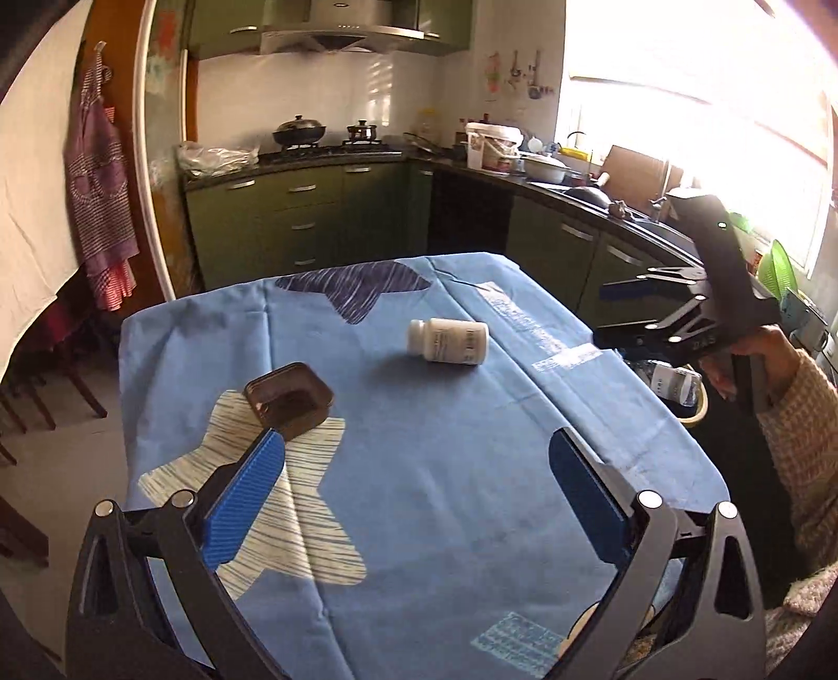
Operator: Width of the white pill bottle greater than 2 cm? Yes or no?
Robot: yes
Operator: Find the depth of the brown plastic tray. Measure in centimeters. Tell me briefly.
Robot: 29.9 cm.
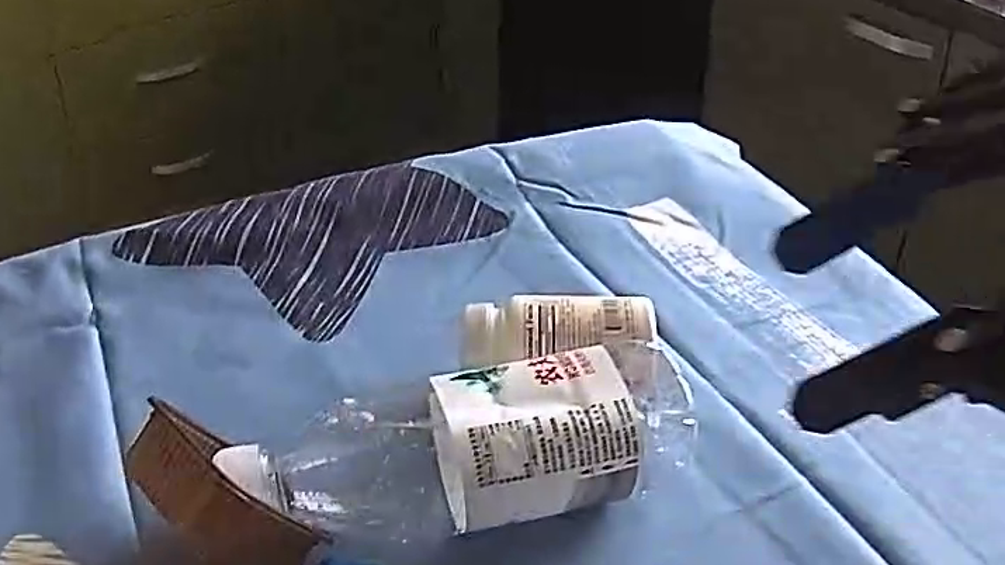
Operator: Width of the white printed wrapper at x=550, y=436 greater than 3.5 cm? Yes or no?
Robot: yes
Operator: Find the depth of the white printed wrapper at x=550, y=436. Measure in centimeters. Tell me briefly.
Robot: 30.1 cm.
